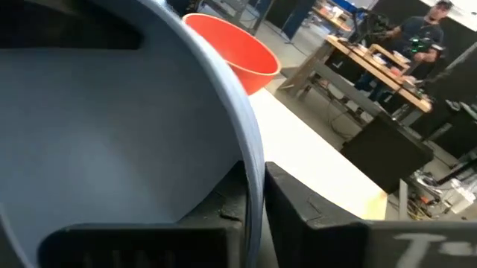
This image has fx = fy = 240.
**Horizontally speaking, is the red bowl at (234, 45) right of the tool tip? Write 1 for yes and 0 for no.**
0

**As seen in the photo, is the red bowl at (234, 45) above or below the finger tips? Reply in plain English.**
In the photo, the red bowl at (234, 45) is above the finger tips.

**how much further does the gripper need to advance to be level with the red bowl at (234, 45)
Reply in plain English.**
For the fingertips to be even with the red bowl at (234, 45), the arm must advance 33.2 centimeters.

